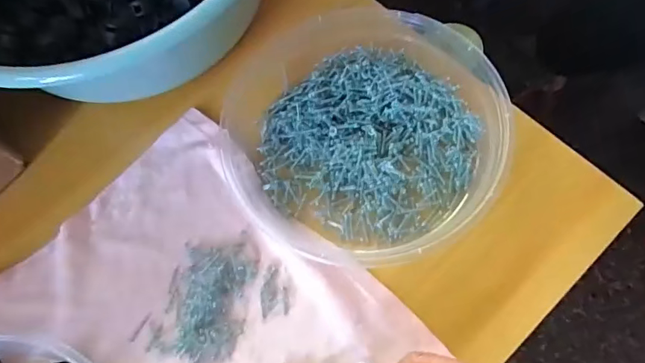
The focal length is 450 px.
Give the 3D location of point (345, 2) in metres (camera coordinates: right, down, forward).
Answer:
(0.023, -0.164, 0.427)

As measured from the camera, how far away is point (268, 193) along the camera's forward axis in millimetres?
344

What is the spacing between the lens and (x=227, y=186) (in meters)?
0.354

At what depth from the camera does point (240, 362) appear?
1.007 ft

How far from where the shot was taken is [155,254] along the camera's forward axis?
1.123ft

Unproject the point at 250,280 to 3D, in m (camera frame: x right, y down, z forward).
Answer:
(-0.051, 0.072, 0.325)

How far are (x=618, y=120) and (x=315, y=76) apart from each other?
2.543 feet

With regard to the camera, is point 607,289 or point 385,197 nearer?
point 385,197

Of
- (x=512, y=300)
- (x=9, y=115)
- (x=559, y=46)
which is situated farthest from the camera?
(x=559, y=46)

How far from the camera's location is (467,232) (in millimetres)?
310

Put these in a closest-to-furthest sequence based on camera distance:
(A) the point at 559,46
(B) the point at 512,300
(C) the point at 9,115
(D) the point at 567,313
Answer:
(B) the point at 512,300
(C) the point at 9,115
(D) the point at 567,313
(A) the point at 559,46

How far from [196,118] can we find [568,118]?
2.627 ft

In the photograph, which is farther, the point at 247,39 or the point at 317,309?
the point at 247,39

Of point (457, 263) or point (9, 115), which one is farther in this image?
point (9, 115)

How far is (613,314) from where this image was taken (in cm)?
76.6

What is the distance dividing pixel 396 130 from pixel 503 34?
2.405ft

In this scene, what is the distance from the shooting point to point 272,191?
344mm

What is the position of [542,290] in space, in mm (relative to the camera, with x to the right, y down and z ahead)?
(153, 75, 297)

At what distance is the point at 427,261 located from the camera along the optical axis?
0.313 meters

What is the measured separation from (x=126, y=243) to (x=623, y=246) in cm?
83.8

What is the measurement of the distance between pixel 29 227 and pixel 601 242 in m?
0.452

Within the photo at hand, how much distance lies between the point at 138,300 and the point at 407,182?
214 millimetres

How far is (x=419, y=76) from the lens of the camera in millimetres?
359
